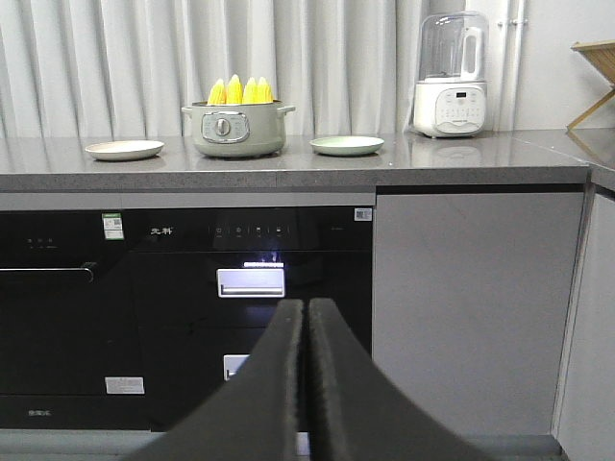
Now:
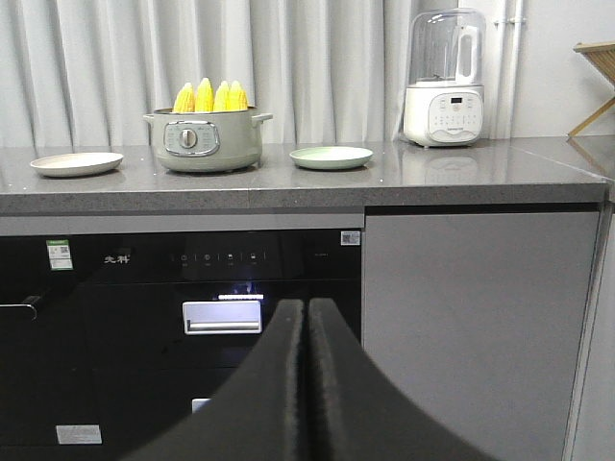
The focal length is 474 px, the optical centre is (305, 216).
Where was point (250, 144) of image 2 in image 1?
[275, 133]
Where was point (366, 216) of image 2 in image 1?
[377, 195]
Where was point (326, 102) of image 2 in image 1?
[342, 97]
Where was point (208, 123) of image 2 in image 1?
[239, 114]
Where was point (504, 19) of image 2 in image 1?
[507, 21]
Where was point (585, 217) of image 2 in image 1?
[572, 197]
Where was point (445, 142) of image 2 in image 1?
[451, 133]
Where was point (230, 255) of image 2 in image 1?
[258, 229]
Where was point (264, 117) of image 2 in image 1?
[288, 109]
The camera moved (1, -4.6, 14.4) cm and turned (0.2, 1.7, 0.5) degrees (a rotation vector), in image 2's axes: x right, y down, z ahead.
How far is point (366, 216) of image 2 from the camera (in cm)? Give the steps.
In image 1: (377, 195)
Lens distortion: small
Corrected for the turn = (377, 195) rotated by (-0.2, -1.7, -0.5) degrees = (362, 196)
Disparity in y = 196 - 216 = -20 px
Pixels from centre = 196 - 216 = -20 px
Depth = (focal length · move down - pixels from centre · move ahead) / disparity = (474 · (-4.6) - (-20) · 14.4) / (-20) = (-2180.4 - (-288)) / (-20) = -1892.4 / (-20) = 94.6 cm
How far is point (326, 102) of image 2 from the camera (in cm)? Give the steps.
In image 1: (342, 97)
Lens distortion: small
Corrected for the turn = (342, 97) rotated by (-0.2, -1.7, -0.5) degrees = (327, 99)
Disparity in y = 99 - 102 = -3 px, too small to triangulate
Depth ≈ 147.1 cm
